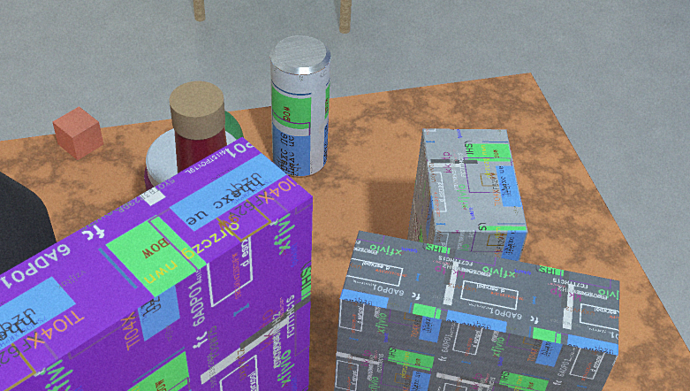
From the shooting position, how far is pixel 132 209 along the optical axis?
1.475ft

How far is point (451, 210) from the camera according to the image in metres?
0.65

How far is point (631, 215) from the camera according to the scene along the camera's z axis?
6.664ft

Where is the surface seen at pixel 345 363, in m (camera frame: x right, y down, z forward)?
(0.000, 0.105, 0.585)

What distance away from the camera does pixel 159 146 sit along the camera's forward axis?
2.561ft

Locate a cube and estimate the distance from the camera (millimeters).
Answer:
(78,133), 879 millimeters

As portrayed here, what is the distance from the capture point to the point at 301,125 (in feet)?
2.76

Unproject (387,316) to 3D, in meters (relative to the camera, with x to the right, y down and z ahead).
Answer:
(0.025, 0.070, 0.539)

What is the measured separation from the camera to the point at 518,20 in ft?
8.18

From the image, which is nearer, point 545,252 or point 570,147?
point 545,252

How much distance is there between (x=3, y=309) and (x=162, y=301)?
68mm

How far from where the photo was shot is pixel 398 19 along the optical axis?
247.3 cm

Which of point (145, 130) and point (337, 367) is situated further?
point (145, 130)

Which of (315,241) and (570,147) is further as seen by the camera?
(570,147)

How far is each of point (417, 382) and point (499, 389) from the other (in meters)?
0.05

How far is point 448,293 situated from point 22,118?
1821mm

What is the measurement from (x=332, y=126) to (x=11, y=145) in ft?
1.03

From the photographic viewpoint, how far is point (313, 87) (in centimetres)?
81.1

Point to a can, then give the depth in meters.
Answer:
(299, 104), 0.823 meters
